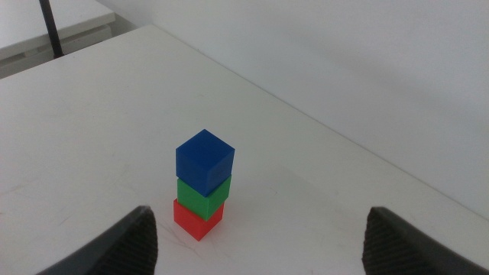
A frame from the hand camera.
Suppose you drive the end effector forward by 600 millimetres. Would you still come up short of the green cube located at x=201, y=205?
Nope
Looking down from my wrist, is the blue cube located at x=204, y=153 off to my left?
Yep
Would the gripper still be short of the blue cube located at x=204, y=153 after advancing 200 millimetres in the direction it points?
Yep
